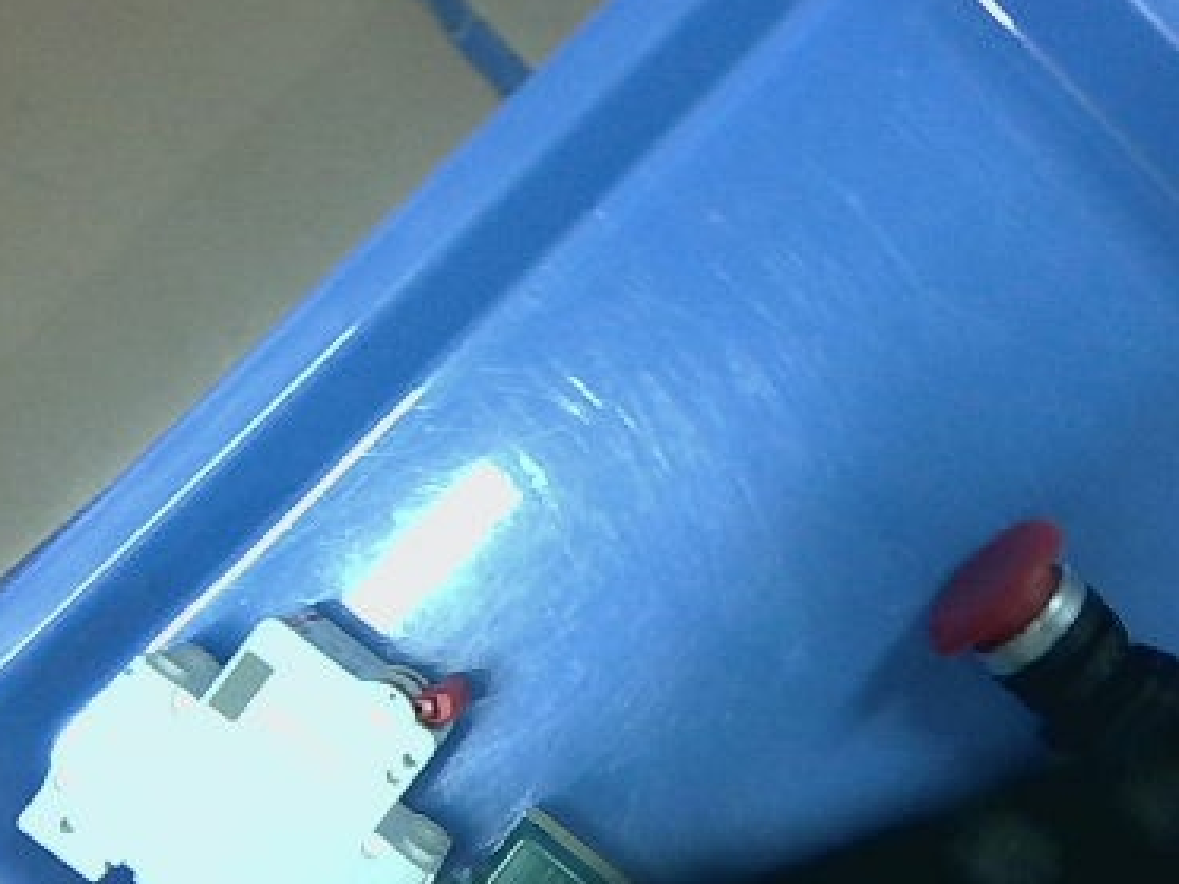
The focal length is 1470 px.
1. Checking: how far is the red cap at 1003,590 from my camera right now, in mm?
299 millimetres or so.
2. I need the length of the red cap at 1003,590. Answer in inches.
It comes to about 1.4 inches.
